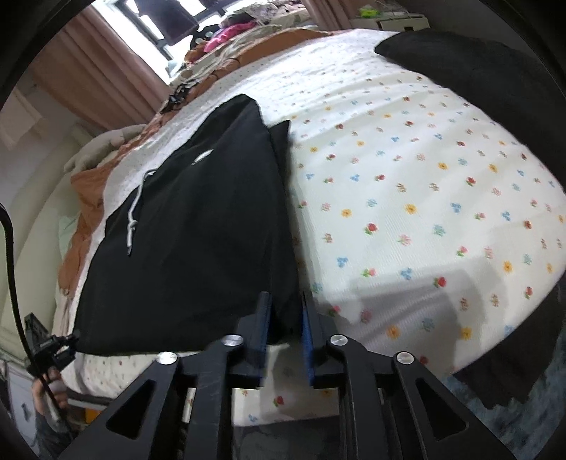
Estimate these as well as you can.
Prompt: From this vantage point, how far off is the surface at (x=418, y=127) (mm)? A rough figure will do. Digits only.
Response: 144

Prompt: So how far away from us is the surface at (x=227, y=152) in this picture (mm)? A rough figure will do. Digits only.
Response: 200

Prompt: If I drew a straight line from the surface at (x=227, y=152) to the surface at (x=168, y=318), how long would it be (mm)? A rough figure will do. Digits only.
Response: 164

Prompt: Quick one: depth of the surface at (x=248, y=396) (mm)? A rough figure will do. Digits only.
Response: 110

Prompt: Estimate depth: the surface at (x=344, y=147). Use mm. A rough figure will do. Digits only.
Response: 179

